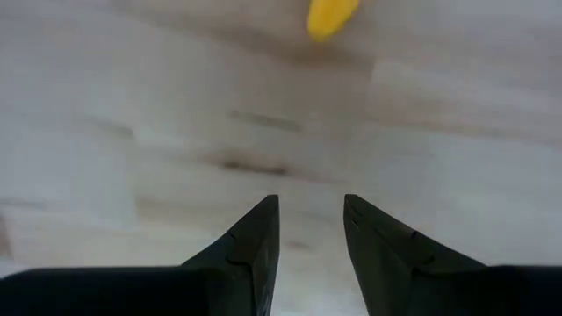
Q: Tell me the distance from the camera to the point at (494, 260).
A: About 5.1in
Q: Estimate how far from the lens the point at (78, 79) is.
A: About 4.3in
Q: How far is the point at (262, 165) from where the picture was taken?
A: About 4.7in
